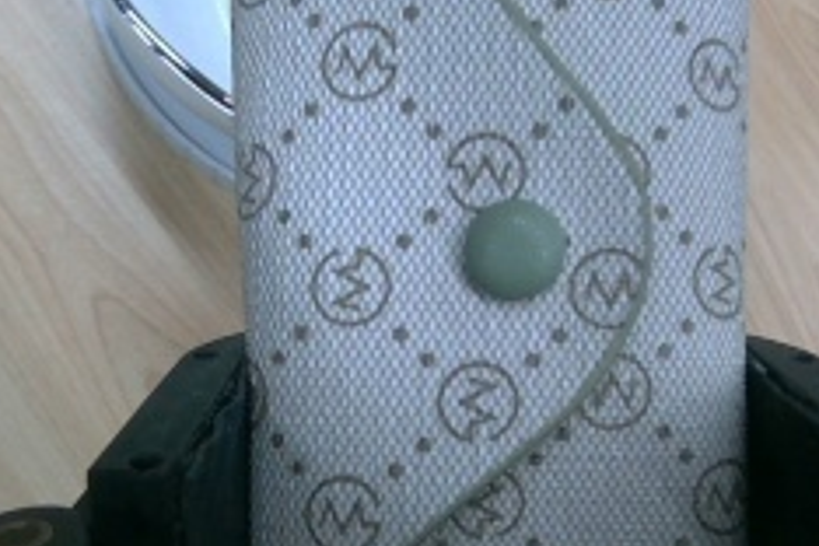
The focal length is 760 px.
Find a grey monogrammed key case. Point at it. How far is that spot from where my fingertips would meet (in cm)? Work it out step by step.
Where the fingertips would meet: at (485, 379), depth ≈ 11.2 cm
Grey monogrammed key case: at (491, 267), depth ≈ 8.0 cm
Forward = object depth − fingertip depth = 8.0 − 11.2 = -3.2 cm
Right of the fingertips ≈ -0.2 cm
Down from the fingertips ≈ -1.4 cm
Distance = √(forward² + right² + down²) = √((-3.2)² + (-0.2)² + (-1.4)²) = 3.5 cm
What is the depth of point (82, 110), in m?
0.228
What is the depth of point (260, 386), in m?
0.085
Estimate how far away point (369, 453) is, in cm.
8.3
